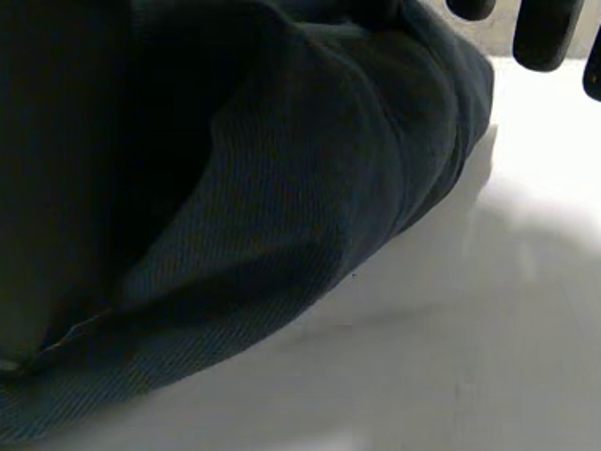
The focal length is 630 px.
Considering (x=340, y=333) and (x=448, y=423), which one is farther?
(x=340, y=333)

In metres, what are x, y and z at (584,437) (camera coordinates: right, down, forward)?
(0.053, 0.040, 0.113)

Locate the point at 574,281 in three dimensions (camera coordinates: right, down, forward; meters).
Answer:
(0.076, 0.015, 0.168)

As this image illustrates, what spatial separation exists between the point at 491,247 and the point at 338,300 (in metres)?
0.06

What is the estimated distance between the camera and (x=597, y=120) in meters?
0.33

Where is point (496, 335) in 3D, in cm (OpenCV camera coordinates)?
(4.7, 2.6, 14.6)

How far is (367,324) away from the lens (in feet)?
0.51

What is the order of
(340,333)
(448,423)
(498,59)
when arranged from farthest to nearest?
(498,59) → (340,333) → (448,423)

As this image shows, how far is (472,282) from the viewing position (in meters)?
0.17

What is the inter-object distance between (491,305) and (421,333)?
2.3 cm

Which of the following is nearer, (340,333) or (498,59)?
(340,333)

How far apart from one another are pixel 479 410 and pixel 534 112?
0.876 ft

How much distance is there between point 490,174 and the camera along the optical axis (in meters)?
0.25

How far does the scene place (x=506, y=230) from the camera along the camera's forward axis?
202mm

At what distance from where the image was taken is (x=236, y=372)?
0.14 meters

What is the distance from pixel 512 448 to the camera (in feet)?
0.37

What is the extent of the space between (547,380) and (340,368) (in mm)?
45

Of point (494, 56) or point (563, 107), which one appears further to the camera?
point (494, 56)

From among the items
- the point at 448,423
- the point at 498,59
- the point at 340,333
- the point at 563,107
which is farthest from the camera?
the point at 498,59

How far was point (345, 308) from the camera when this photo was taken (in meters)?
0.16

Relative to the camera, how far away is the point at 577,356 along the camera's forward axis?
0.448 feet

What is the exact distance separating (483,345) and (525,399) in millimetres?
21

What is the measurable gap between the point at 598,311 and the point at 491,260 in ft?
0.12
